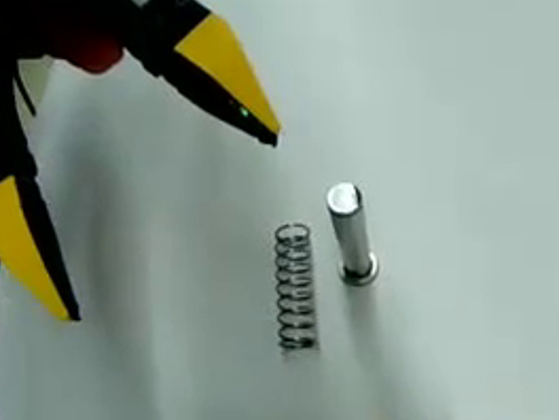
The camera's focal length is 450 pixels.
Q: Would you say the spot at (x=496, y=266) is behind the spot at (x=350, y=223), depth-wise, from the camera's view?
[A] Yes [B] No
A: [A]
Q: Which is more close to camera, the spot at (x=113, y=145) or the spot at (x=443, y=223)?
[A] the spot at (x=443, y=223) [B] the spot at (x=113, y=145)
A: [A]
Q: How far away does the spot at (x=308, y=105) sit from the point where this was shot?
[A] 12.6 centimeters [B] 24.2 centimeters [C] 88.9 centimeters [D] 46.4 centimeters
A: [B]
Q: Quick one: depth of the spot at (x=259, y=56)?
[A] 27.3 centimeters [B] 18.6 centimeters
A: [A]
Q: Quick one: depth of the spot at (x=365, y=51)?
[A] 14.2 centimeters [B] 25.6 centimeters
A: [B]
